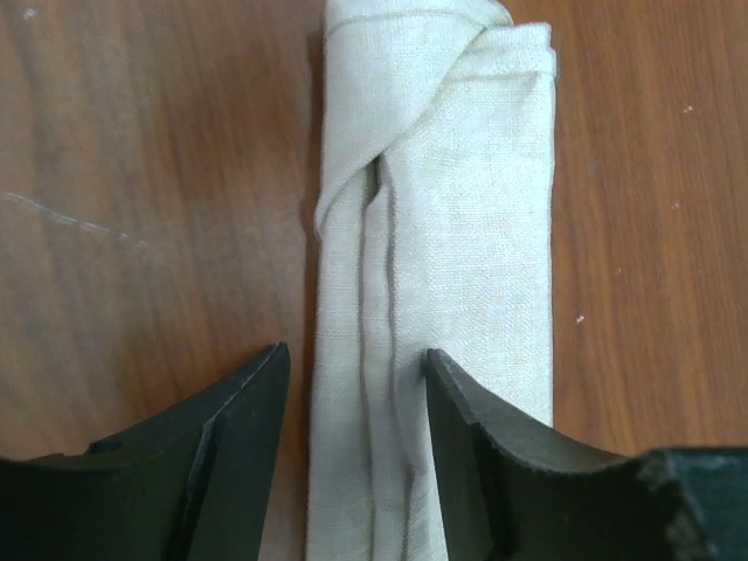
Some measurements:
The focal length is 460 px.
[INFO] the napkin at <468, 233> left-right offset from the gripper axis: Right: 3.7cm
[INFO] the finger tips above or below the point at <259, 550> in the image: Above
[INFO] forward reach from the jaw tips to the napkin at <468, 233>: 3.3cm
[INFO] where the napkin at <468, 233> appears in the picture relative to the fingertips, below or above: Above
